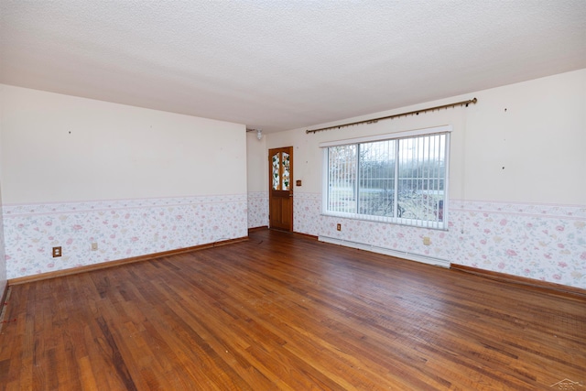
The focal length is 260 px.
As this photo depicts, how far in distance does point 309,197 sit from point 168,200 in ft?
9.35

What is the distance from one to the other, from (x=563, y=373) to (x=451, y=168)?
2.63 m

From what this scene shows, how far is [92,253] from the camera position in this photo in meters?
3.85

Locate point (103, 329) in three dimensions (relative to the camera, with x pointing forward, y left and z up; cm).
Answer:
(233, 169, -119)

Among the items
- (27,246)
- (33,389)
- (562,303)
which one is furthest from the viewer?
(27,246)

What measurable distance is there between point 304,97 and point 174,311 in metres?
3.07

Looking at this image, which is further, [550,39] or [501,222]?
[501,222]

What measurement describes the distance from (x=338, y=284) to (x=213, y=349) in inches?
67.9

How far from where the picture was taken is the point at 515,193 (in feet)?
10.9

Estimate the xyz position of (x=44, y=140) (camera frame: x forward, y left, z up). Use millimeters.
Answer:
(3463, 3283, 726)

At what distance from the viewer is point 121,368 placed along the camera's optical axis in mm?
1843

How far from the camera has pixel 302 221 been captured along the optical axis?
6055 millimetres

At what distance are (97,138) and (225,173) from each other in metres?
2.17

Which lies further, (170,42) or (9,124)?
(9,124)

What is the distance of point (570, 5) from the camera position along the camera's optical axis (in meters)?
1.81

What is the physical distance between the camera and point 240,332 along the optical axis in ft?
7.43

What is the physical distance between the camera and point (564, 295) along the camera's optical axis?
116 inches

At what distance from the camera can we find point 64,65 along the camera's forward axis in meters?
2.64

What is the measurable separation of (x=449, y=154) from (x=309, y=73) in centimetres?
244

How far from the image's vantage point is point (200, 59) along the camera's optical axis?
2508 millimetres

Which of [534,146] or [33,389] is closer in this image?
[33,389]

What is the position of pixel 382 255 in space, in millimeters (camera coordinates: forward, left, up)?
(4508, -1535, -1039)

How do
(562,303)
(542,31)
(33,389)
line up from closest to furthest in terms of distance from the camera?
(33,389), (542,31), (562,303)
